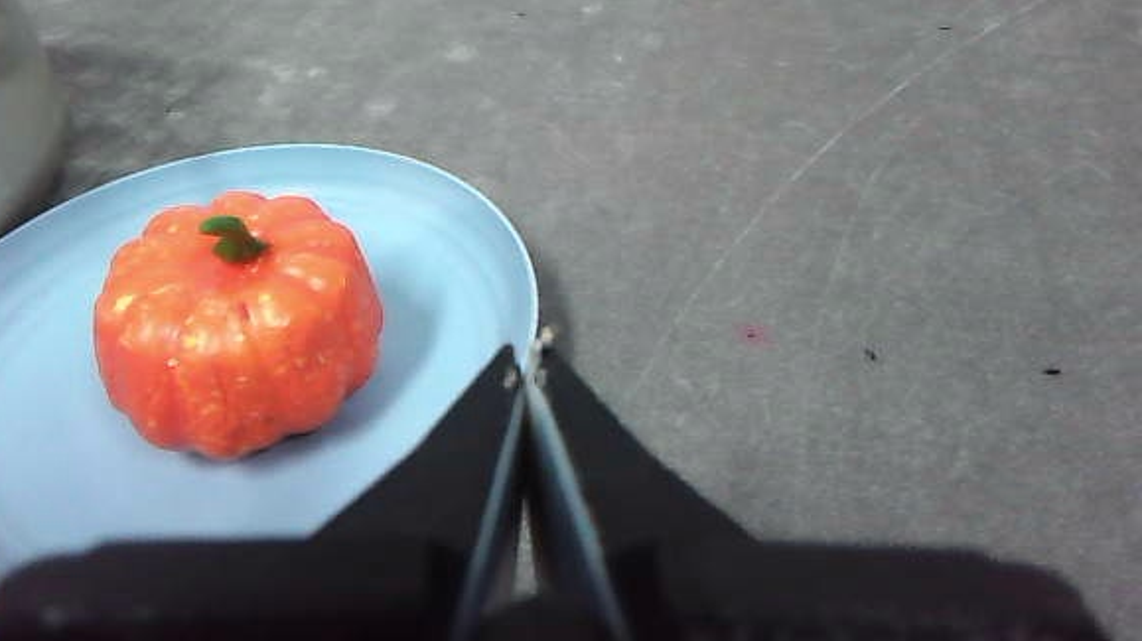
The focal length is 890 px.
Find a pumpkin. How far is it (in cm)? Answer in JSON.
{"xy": [237, 316], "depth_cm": 23.6}
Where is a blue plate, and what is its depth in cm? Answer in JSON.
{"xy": [12, 464], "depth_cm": 26.4}
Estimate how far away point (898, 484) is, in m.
0.248
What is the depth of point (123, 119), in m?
0.434
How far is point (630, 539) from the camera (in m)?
0.078
